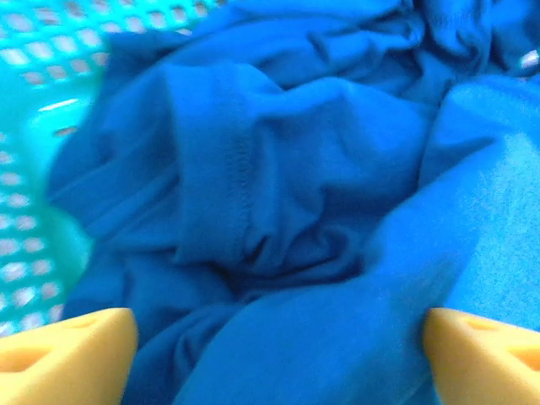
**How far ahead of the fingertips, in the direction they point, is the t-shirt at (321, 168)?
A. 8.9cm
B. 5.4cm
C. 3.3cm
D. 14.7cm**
B

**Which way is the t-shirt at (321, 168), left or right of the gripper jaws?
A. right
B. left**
A

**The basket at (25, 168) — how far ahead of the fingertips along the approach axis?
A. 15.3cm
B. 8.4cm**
B

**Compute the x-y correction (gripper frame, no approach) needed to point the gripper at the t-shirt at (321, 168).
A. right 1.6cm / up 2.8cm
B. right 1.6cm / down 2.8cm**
A

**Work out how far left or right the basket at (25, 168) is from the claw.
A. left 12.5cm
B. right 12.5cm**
A

